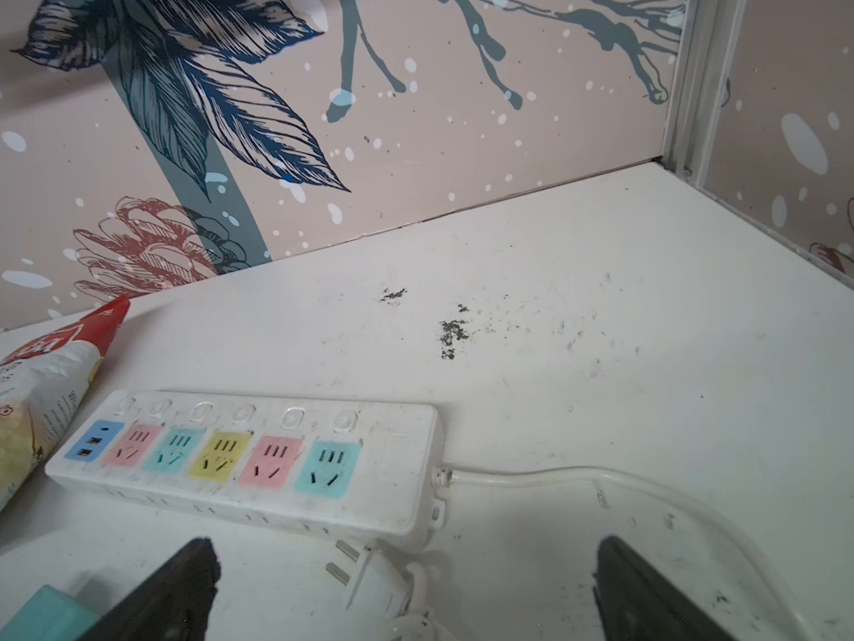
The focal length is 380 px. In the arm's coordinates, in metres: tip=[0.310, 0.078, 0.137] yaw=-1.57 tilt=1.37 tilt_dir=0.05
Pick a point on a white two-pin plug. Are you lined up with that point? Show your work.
White two-pin plug: at (363, 568)
Where the gripper would land if lowered vertically: below the image
Error right in the image ≈ -0.044 m
Error up in the image ≈ 0.038 m
Image right, in the arm's axes = (cos(yaw), sin(yaw)) = (cos(-1.57), sin(-1.57)) = (0.001, -1.000)
Image up, in the arm's axes = (-sin(yaw), cos(yaw)) = (1.000, 0.001)
Move = error right × image right + error up × image up = -0.044 × (0.001, -1.000) + 0.038 × (1.000, 0.001) = (0.038, 0.044) m
New position = tip + move = (0.310, 0.078) + (0.038, 0.044) = (0.348, 0.122) m
Distance to move = √(0.038² + 0.044²) = 0.058 m
Lined up (within 0.02 m)? 0.058 ≥ 0.02, so no
